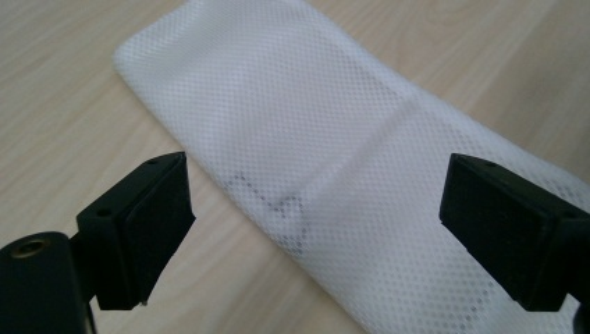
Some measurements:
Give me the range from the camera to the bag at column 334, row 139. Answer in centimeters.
21.7 cm

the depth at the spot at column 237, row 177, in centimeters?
20.8 cm

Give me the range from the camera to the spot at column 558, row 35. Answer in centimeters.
24.5 cm

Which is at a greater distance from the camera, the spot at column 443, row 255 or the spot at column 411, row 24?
the spot at column 411, row 24

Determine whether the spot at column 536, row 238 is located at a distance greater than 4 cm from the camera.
yes

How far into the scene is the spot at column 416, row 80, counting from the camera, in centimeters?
23.5 cm

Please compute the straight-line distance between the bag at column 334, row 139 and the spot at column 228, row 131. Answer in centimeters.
7.8 cm

